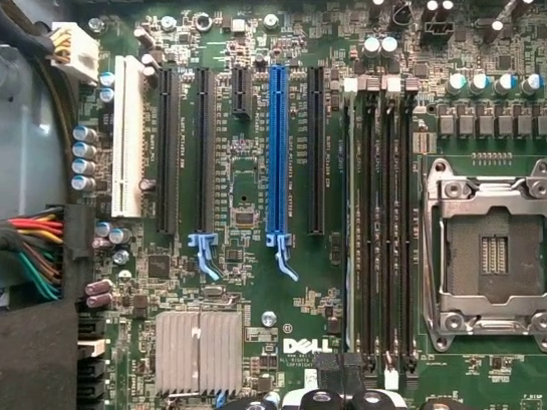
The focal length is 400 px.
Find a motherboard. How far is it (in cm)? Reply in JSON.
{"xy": [251, 249], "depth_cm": 21.8}
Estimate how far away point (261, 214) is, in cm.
21.8
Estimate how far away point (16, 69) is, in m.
0.19
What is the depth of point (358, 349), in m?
0.21
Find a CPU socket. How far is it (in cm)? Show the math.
Pixel: (496, 261)
Endpoints: (499, 177), (499, 335)
Size in pixels = 335 − 177 = 158 px
Real size ≈ 8.4 cm
Depth = focal length × real size ÷ size in pixels = 400 × 8.4 ÷ 158 = 21.3 cm
